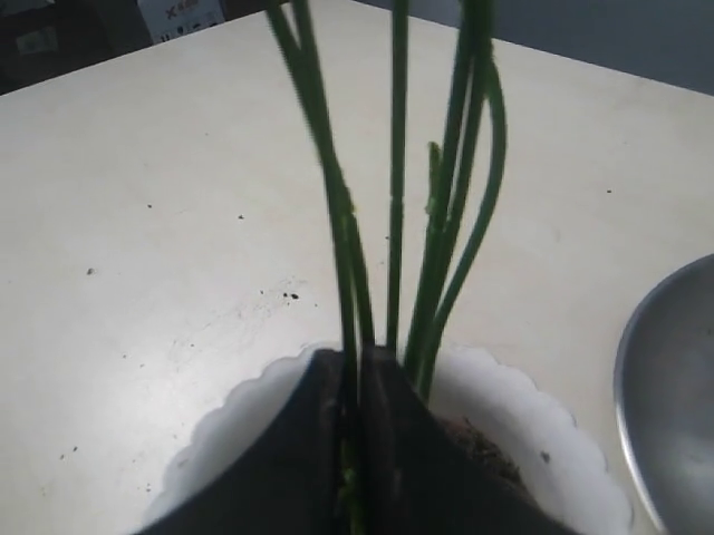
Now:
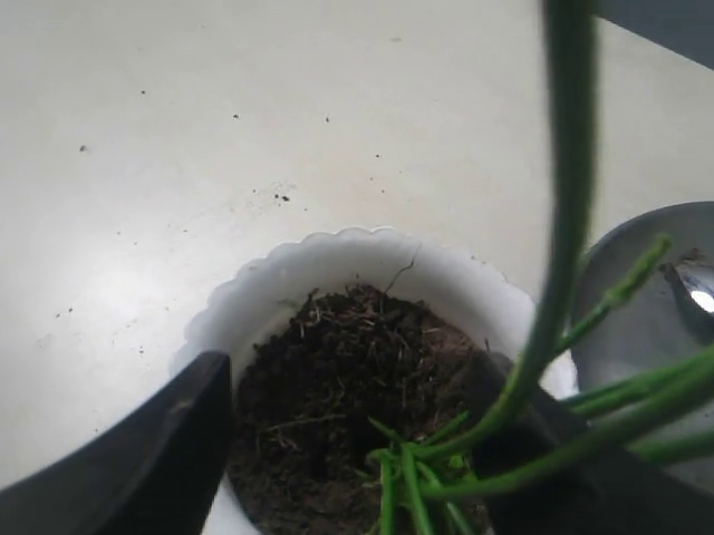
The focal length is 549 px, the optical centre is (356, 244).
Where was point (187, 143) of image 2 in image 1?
[193, 250]
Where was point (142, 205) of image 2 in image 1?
[148, 323]
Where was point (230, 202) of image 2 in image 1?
[237, 307]
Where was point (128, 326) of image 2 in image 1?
[134, 461]
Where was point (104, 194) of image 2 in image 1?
[110, 316]
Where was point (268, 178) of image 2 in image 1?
[275, 277]
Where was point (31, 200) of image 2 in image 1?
[39, 331]
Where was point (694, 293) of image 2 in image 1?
out of view
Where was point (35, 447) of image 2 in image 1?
out of view
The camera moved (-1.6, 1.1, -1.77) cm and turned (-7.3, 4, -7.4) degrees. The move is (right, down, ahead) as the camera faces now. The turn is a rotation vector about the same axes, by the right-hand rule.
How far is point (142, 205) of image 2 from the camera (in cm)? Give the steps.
Same point in image 1: (148, 323)
Lens distortion: small
With the camera's turn undone = (148, 323) rotated by (7.3, -4, 7.4) degrees = (100, 223)
Disparity in x = 100 - 142 = -42 px
Pixels from centre = 100 - 356 = -256 px
Depth = (focal length * move right - pixels from centre * move ahead) / disparity = (549 * (-1.6) - (-256) * (-1.77)) / (-42) = (-878.4 - 453.12) / (-42) = -1331.52 / (-42) = 31.7 cm
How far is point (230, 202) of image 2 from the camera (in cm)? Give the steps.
Same point in image 1: (237, 307)
Lens distortion: small
With the camera's turn undone = (237, 307) rotated by (7.3, -4, 7.4) degrees = (194, 219)
Disparity in x = 194 - 230 = -36 px
Pixels from centre = 194 - 356 = -162 px
Depth = (focal length * move right - pixels from centre * move ahead) / disparity = (549 * (-1.6) - (-162) * (-1.77)) / (-36) = (-878.4 - 286.74) / (-36) = -1165.14 / (-36) = 32.4 cm
